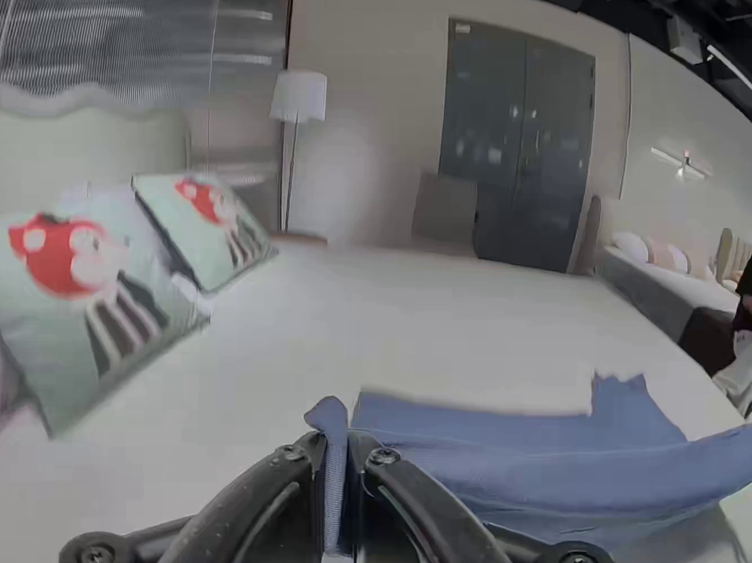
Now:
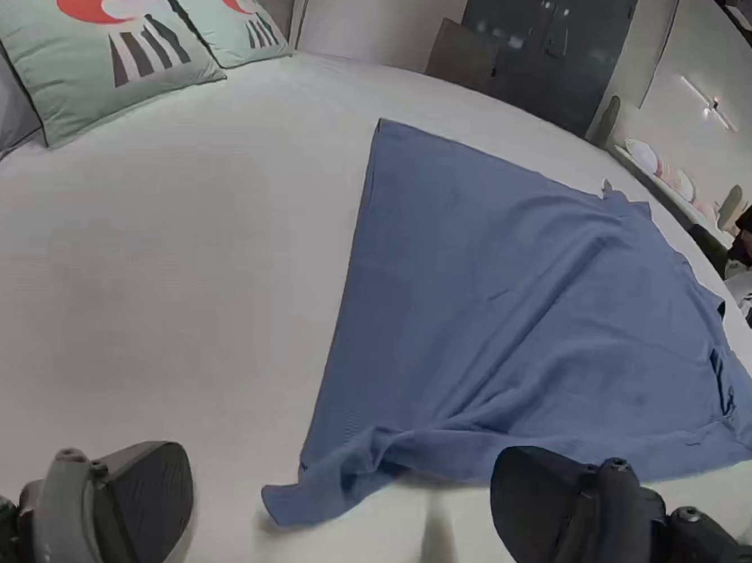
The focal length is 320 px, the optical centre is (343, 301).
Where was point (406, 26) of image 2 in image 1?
[389, 177]
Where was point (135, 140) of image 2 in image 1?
[126, 455]
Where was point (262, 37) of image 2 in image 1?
[244, 248]
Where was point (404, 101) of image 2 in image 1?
[383, 336]
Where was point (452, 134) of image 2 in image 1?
[428, 393]
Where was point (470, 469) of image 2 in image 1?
out of view
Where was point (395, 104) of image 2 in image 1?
[372, 350]
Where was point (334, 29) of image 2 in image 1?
[322, 187]
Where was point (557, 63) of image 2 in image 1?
[535, 180]
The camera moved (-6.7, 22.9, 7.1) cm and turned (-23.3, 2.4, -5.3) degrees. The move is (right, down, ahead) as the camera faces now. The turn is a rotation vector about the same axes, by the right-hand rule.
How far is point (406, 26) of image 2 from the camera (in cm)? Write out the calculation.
Same point in image 1: (389, 177)
Lens distortion: too large to triangulate
Depth: about 187.2 cm
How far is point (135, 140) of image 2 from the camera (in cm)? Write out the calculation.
Same point in image 1: (126, 455)
Lens distortion: too large to triangulate
Depth: about 30.2 cm
